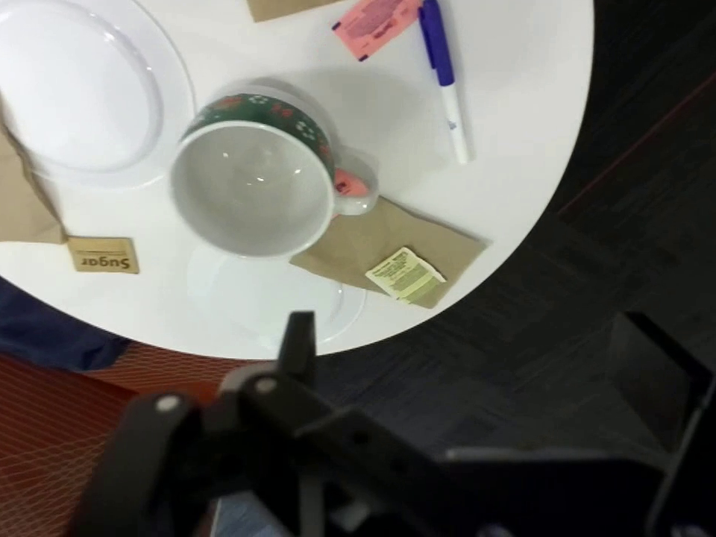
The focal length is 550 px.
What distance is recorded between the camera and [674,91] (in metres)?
1.204

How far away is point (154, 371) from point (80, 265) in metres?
0.520

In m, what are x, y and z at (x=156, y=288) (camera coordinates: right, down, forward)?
(-0.211, 0.021, 0.573)

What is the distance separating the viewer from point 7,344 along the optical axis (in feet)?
2.905

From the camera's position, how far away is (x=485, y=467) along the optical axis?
0.092 m

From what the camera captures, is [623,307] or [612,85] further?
[623,307]

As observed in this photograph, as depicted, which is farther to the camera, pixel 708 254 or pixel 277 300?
pixel 708 254

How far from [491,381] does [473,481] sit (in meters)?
1.821

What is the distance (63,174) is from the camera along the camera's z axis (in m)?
0.480

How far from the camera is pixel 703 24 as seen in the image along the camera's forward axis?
1114mm

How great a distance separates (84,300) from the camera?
0.587 m

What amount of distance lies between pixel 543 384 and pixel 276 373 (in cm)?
185.6

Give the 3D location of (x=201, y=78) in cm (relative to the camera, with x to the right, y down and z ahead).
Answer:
(-12.2, -14.8, 42.7)

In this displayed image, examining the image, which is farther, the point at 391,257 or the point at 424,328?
the point at 424,328

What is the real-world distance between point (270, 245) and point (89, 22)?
207 millimetres

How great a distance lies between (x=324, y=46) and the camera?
1.351ft

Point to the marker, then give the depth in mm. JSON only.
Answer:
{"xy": [447, 83], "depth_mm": 416}

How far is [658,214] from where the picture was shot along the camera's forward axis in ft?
4.580
